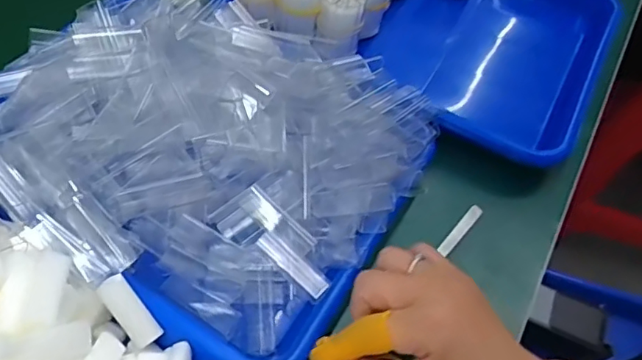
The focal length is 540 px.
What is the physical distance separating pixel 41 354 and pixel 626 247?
1.37 meters

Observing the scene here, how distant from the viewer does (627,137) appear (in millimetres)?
1287

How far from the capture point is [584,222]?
1.36 meters

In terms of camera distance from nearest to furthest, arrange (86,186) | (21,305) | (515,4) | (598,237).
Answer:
(21,305), (86,186), (515,4), (598,237)

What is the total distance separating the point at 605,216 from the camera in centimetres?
131.8

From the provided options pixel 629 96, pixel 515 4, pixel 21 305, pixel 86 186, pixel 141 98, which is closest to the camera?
pixel 21 305

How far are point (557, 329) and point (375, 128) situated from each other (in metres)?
0.38

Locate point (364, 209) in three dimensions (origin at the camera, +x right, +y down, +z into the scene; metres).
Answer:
(0.029, 0.020, 0.377)

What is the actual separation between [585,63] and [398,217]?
24.4 centimetres

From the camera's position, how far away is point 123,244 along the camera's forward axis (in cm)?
33.7

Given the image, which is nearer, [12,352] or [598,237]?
[12,352]

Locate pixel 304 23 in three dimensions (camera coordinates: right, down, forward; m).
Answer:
(-0.016, -0.143, 0.490)

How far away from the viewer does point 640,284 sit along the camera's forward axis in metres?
1.40

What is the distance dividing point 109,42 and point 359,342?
0.28 meters

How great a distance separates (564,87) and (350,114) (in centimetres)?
21.9

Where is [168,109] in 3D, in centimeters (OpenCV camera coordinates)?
(-11.2, -5.2, 38.5)

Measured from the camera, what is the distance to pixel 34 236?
0.32 meters

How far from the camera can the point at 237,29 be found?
40.7cm

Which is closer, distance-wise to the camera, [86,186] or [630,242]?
[86,186]

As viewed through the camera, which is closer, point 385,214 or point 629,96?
point 385,214

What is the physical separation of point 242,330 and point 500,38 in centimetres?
44.0

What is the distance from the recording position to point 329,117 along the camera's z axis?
406 mm

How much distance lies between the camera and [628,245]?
133.0cm
